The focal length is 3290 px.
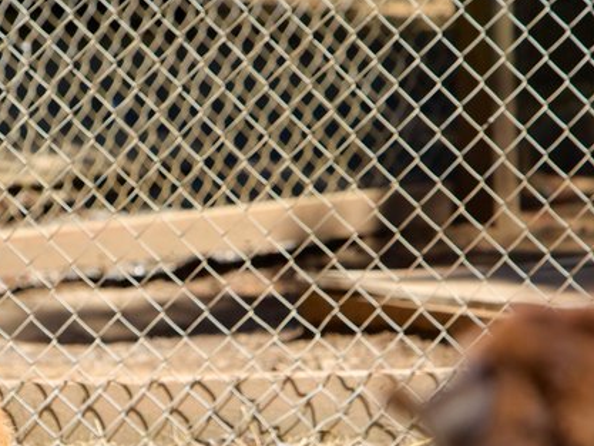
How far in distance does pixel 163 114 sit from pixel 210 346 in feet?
3.51

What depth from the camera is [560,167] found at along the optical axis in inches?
814

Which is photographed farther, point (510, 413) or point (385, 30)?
point (385, 30)

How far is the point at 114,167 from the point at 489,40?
1966 mm

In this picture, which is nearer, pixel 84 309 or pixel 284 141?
pixel 84 309

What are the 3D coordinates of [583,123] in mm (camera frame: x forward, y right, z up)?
(20682, 1793, 624)

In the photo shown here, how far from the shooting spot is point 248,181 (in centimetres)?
1832

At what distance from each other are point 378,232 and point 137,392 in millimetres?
6697

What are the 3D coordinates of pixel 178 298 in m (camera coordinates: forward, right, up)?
(17.13, -0.62, -0.39)

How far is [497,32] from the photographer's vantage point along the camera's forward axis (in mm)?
16462

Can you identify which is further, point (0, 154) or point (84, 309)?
point (0, 154)

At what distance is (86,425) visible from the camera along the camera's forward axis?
11.6 m

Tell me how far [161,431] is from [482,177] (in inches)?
208

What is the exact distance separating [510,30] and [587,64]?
5048mm

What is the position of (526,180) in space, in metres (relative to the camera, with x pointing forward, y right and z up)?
(13.25, 0.92, 0.17)

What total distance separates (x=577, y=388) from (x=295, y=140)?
630 inches

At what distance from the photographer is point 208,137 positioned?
19023 mm

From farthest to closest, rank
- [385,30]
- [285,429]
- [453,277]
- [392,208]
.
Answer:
[385,30], [392,208], [453,277], [285,429]

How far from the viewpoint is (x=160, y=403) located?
1171 centimetres

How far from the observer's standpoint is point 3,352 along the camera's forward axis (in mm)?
14290

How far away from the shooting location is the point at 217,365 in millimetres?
13987

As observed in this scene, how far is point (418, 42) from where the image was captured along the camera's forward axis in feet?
78.6

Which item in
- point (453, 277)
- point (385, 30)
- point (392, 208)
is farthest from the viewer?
point (385, 30)
